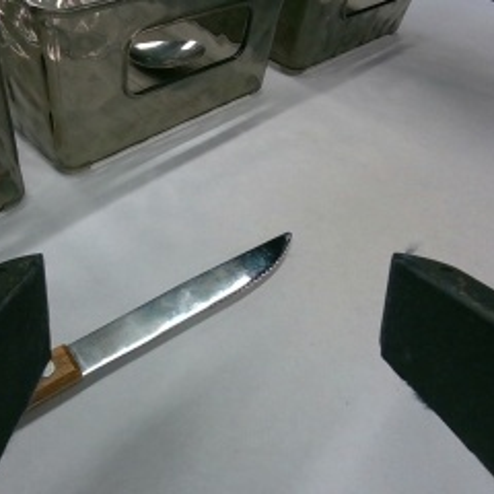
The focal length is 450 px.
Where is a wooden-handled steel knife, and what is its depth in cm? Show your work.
Location: (178, 309)
Edge pixels: (150, 301), (167, 332)
Size in the image = sqrt((167 - 150)^2 + (332 - 301)^2) = 35 px
True size: about 1.3 cm
Distance = focal length * true size / size in the image = 450 * 1.3 / 35 = 16.7 cm
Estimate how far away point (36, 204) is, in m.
0.202
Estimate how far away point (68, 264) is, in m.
0.181
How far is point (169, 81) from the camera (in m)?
0.222
